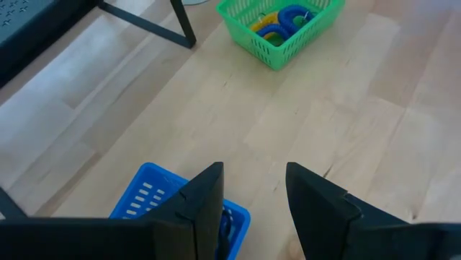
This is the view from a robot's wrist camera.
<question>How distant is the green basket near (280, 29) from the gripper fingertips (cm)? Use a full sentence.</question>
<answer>The gap from the gripper tips to the green basket near (280, 29) is around 24.5 centimetres.</answer>
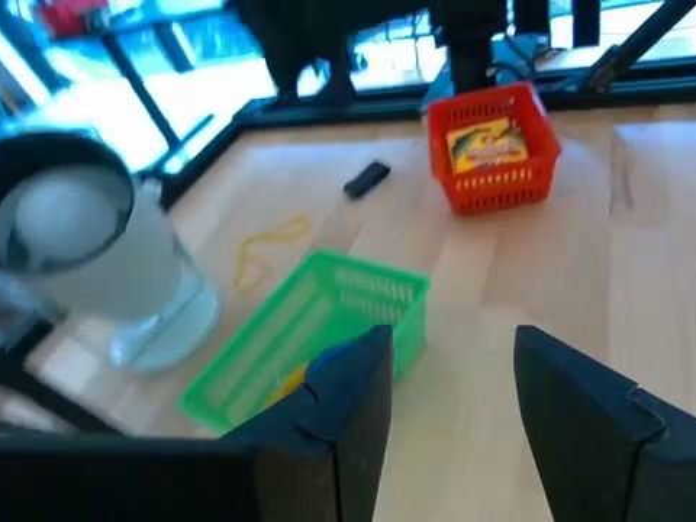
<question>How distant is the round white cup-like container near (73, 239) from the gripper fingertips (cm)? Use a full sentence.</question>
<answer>The gap from the gripper tips to the round white cup-like container near (73, 239) is around 31.8 centimetres.</answer>
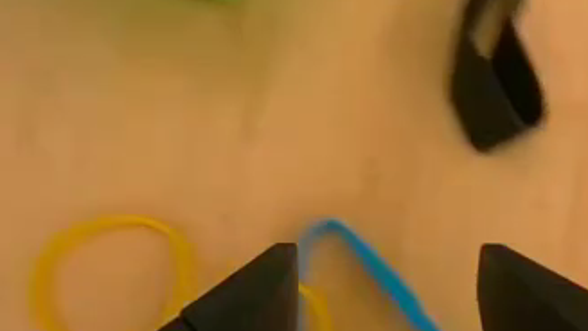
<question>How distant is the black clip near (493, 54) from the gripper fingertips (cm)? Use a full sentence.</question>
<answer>The gap from the gripper tips to the black clip near (493, 54) is around 8.2 centimetres.</answer>
